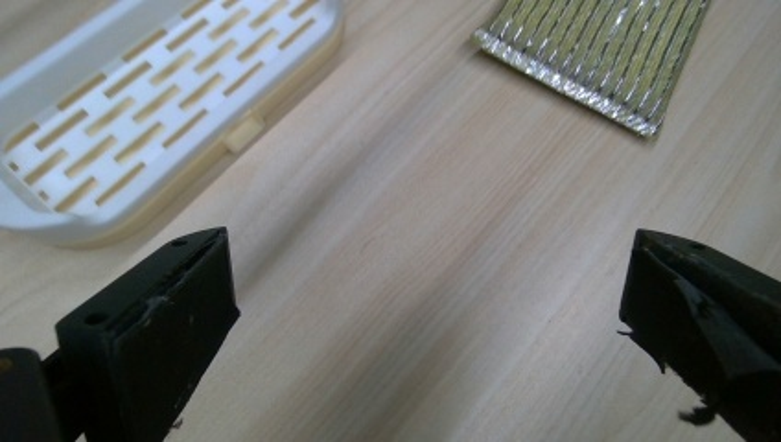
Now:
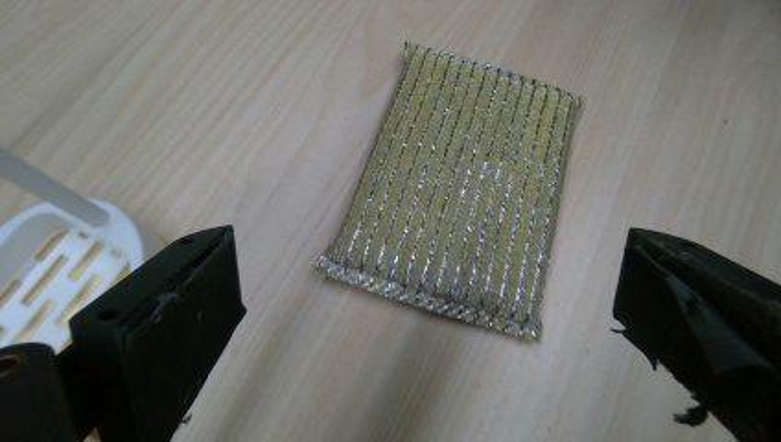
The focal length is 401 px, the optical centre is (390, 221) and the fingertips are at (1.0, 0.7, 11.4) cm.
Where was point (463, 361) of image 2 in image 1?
[575, 150]
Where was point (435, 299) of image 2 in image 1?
[571, 82]
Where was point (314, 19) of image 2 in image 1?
out of view
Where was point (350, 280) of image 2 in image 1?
[499, 53]
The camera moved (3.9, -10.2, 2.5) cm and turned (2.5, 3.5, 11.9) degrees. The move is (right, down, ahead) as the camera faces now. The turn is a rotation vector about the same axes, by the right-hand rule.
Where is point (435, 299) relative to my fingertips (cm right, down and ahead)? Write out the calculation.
In image 1: (571, 82)
Lens distortion: small
With the camera's turn undone = (571, 82) rotated by (-2.5, -3.5, -11.9) degrees = (511, 74)
Disparity in y = 74 − 299 = -225 px
Pixels from centre = 74 − 221 = -147 px
Depth = (focal length × move down − pixels from centre × move ahead) ÷ disparity = (401 × (-10.2) − (-147) × 2.5) ÷ (-225) = (-4090.2 − (-367.5)) ÷ (-225) = -3722.7 ÷ (-225) = 16.5 cm
Right of the camera = (x − centre x) × depth ÷ focal length = (435 − 390) × 16.5 ÷ 401 = 1.9 cm
Down from the camera = (y − centre y) × depth ÷ focal length = (299 − 221) × 16.5 ÷ 401 = 3.2 cm
Offset = (right, down, depth) − fingertips = (1.9, 3.2, 16.5) − (1.0, 0.7, 11.4) = (0.9, 2.5, 5.1) cm
Between the fingers? no
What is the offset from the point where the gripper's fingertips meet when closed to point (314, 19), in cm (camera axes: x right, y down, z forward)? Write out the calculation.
In image 1: out of view, so can't triangulate
Depth by eye ≈ 22.8 cm
Right of the camera = (x − centre x) × depth ÷ focal length = (314 − 390) × 22.8 ÷ 401 = -4.3 cm
Down from the camera = (y − centre y) × depth ÷ focal length = (19 − 221) × 22.8 ÷ 401 = -11.5 cm
Offset = (right, down, depth) − fingertips = (-4.3, -11.5, 22.8) − (1.0, 0.7, 11.4) = (-5.3, -12.2, 11.4) cm
Between the fingers? no
